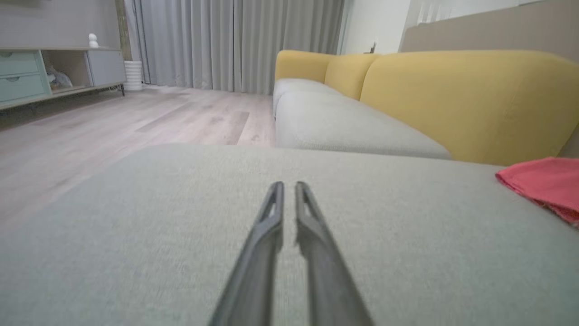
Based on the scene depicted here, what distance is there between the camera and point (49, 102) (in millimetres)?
1975

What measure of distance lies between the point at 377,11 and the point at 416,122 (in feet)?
5.889

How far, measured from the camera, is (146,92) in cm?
279.4

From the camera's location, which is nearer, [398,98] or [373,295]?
[373,295]

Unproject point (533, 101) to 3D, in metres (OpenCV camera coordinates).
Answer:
(0.693, -0.202, 0.585)

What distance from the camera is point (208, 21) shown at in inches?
122.77

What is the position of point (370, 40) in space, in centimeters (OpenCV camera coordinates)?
(83.6, -136.7, 224.0)

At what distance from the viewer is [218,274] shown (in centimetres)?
19.4

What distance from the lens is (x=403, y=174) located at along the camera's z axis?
393 millimetres

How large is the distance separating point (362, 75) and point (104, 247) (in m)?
1.796

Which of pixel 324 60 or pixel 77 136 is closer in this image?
pixel 77 136

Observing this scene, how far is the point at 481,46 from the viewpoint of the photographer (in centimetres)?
100.8

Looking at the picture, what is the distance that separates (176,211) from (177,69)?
3.852 meters

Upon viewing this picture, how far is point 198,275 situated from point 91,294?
0.273 ft

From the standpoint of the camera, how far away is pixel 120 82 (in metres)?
2.355

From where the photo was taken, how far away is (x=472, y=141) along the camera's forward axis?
0.705m

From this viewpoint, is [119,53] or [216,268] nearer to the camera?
[216,268]

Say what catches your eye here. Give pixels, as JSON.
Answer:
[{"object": "low cabinet", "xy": [45, 72]}]
